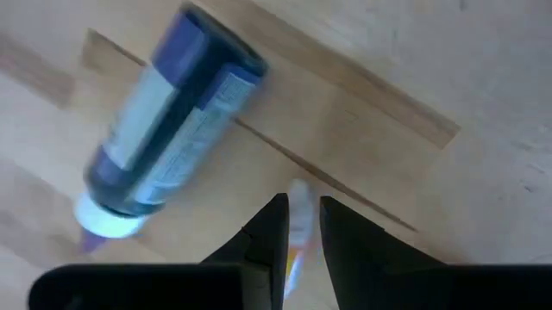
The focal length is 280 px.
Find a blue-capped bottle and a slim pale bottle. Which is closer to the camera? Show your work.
Blue-capped bottle: pixel (168, 129), depth ≈ 9.4 cm
Slim pale bottle: pixel (297, 228), depth ≈ 13.4 cm
Depths: 9.4 < 13.4
Closer: blue-capped bottle
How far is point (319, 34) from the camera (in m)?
0.11
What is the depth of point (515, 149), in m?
0.11
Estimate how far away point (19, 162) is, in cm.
16.4
